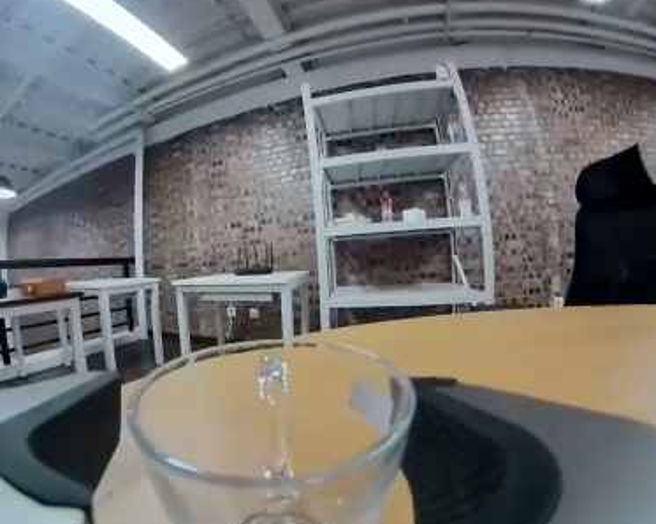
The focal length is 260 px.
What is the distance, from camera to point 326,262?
1629mm

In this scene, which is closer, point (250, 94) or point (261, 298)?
point (261, 298)

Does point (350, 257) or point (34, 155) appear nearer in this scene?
point (350, 257)

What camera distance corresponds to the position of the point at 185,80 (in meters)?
1.965

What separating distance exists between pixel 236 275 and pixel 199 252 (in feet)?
3.141

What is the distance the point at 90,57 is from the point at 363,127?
110.67 inches

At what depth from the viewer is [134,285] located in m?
1.668

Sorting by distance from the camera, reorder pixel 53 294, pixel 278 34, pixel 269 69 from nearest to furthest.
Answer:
1. pixel 53 294
2. pixel 278 34
3. pixel 269 69

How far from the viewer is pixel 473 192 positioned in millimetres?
2156

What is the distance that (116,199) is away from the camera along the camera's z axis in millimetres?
2855

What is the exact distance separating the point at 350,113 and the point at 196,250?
2031mm

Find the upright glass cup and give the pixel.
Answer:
(271, 473)

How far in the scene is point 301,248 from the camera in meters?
2.435

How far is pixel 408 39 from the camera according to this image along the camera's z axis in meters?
1.921

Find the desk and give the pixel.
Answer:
[639,349]

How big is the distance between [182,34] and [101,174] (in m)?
2.528

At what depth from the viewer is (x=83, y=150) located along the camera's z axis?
2.976 m

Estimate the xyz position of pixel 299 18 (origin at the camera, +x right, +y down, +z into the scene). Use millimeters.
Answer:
(-117, -2258, 1971)

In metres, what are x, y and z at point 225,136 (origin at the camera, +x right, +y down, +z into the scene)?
(-1.040, -1.367, 2.542)
